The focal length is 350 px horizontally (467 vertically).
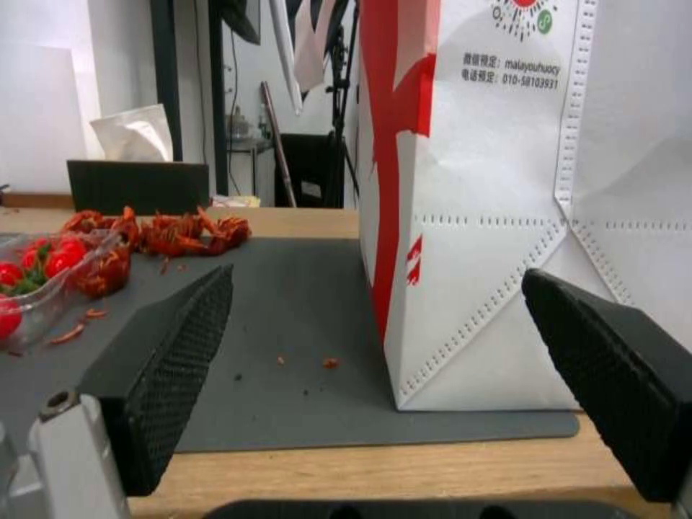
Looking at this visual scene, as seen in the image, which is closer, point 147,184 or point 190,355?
point 190,355

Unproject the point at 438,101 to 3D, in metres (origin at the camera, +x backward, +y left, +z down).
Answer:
(-0.175, -0.043, -0.059)

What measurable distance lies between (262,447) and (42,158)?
79.2 centimetres

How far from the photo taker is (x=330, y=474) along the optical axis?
0.186m

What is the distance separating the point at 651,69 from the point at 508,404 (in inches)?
5.97

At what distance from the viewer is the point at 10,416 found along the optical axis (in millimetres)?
221

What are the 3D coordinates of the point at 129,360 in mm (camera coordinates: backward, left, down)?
(-79, 50, 17)

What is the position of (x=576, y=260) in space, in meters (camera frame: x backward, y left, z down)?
(-0.194, -0.124, 0.000)

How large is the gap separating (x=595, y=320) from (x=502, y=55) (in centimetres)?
11.9

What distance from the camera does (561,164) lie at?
0.184 metres

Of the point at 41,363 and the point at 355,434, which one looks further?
the point at 41,363

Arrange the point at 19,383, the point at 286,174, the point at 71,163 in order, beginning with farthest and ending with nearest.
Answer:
1. the point at 286,174
2. the point at 71,163
3. the point at 19,383

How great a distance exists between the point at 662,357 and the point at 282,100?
2.721 metres

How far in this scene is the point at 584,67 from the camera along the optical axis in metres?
0.176

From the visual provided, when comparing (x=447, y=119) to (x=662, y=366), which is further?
(x=447, y=119)

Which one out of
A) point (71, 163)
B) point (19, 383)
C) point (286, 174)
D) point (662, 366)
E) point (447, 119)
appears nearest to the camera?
point (662, 366)

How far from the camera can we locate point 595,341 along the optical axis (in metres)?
0.090

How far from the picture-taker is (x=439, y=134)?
17.8cm

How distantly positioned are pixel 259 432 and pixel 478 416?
0.439 ft

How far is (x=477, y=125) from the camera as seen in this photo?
0.178 m

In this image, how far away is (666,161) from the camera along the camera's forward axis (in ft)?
0.592

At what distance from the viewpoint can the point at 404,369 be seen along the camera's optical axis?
20.6 cm

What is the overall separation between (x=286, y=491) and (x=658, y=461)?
0.152 metres
